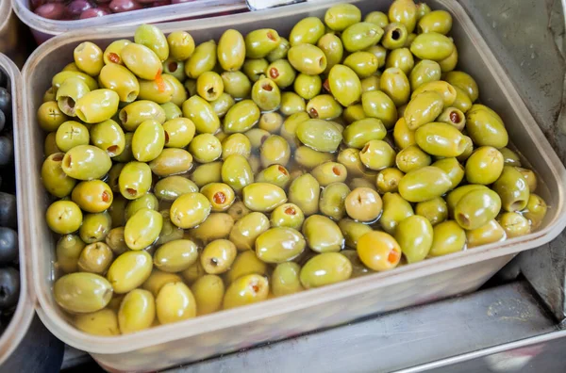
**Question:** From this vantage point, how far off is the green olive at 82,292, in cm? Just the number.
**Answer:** 36

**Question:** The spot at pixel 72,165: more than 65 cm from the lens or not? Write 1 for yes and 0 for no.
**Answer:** 0

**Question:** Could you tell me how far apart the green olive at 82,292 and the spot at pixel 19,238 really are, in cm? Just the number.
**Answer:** 4

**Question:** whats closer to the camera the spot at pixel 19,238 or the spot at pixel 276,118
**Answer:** spot at pixel 19,238

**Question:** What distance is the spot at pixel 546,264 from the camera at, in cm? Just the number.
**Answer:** 41

